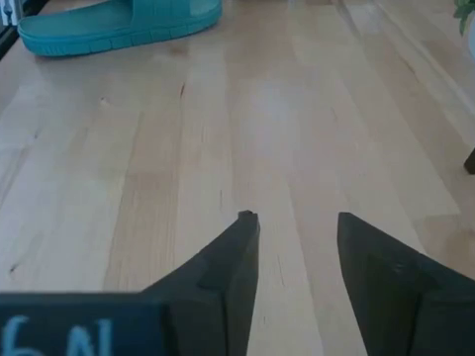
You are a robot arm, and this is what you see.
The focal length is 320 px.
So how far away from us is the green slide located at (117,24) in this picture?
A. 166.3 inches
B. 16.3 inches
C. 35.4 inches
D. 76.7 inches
B.

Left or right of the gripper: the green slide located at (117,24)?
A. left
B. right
A.

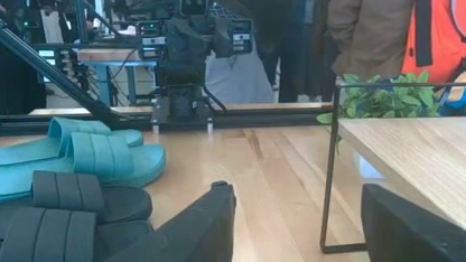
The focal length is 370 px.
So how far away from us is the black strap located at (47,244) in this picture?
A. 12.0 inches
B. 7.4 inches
A.

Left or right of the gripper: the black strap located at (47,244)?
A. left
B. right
A.

